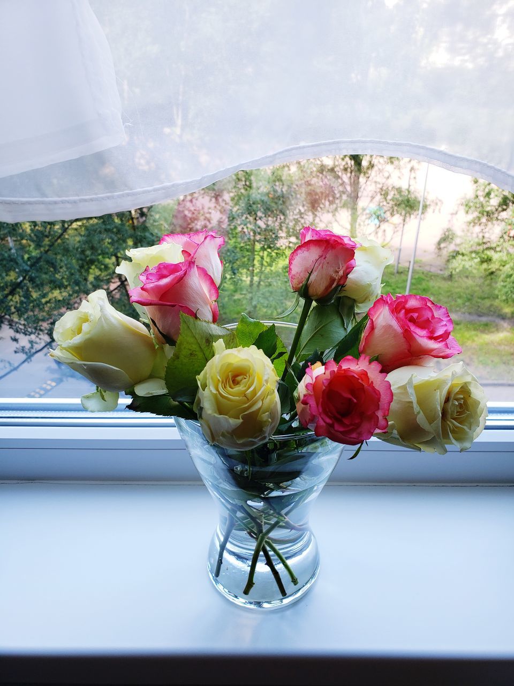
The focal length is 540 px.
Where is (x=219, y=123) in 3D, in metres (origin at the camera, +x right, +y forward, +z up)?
(-0.03, 0.51, 0.21)

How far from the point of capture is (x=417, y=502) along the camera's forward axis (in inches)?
32.1

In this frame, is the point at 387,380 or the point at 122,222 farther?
the point at 122,222

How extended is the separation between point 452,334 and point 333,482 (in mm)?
291

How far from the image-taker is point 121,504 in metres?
0.81

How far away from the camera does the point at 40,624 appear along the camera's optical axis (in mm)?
628

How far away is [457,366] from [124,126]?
37 centimetres

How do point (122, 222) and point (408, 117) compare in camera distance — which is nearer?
point (408, 117)

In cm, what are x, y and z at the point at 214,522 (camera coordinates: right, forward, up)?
(-6, 77, -26)

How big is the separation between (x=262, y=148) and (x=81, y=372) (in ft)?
0.88

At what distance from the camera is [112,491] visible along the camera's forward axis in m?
0.83

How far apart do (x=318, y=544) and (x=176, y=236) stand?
48 cm

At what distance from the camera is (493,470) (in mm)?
836

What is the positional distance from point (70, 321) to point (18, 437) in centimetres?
46

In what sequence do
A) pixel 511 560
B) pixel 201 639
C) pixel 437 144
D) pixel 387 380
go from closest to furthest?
pixel 387 380 → pixel 437 144 → pixel 201 639 → pixel 511 560

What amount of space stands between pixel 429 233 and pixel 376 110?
0.29 m

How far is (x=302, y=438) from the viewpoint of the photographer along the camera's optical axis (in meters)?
0.48

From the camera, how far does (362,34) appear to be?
1.56 ft

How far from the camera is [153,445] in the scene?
0.82m

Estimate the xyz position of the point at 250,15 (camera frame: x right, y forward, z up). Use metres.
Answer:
(-0.01, 0.48, 0.29)

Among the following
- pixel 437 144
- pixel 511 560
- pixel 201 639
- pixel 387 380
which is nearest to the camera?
pixel 387 380

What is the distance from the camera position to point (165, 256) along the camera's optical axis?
1.56ft

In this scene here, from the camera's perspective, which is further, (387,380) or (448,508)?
(448,508)
